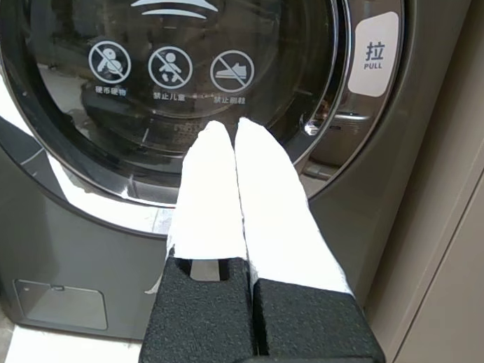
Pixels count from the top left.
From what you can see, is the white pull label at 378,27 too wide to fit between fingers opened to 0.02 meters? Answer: yes
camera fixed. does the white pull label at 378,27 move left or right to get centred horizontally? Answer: left
